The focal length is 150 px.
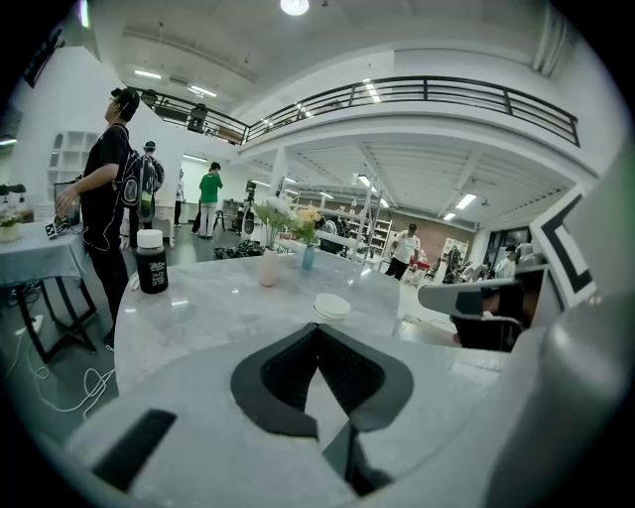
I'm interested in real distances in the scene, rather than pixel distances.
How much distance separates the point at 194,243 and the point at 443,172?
5289 millimetres

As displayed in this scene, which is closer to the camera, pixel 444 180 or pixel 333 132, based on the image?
pixel 333 132

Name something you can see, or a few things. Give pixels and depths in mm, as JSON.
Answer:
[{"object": "cup", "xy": [331, 307], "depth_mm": 279}]

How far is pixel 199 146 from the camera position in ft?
9.84

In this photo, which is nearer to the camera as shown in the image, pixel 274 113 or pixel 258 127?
pixel 274 113

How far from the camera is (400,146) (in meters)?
2.18

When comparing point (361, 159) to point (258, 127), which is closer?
point (361, 159)

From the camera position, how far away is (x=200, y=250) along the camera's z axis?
2352 millimetres

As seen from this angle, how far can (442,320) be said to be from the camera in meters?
2.14

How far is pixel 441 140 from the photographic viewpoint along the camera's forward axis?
1.30 meters

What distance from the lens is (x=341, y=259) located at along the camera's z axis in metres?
1.10

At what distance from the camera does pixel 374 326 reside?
38.6 centimetres

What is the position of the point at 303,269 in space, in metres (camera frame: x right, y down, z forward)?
(-0.072, 0.099, 0.726)

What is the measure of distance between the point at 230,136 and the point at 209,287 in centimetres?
558.8

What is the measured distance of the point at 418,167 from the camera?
8.465 feet

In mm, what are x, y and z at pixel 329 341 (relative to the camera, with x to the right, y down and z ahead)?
(8, 59, 87)

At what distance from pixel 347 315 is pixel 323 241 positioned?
3.01 metres

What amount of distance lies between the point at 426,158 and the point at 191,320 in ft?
11.57
